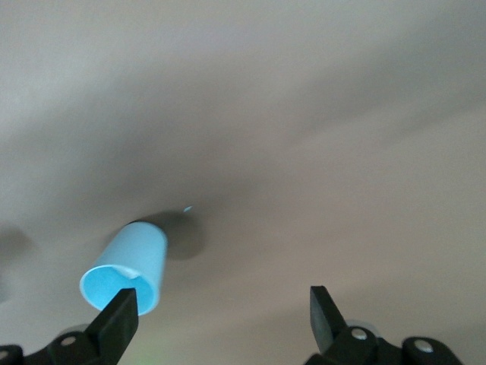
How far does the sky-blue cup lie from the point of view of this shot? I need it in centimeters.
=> About 26.3 centimeters.
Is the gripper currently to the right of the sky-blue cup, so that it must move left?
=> Yes.
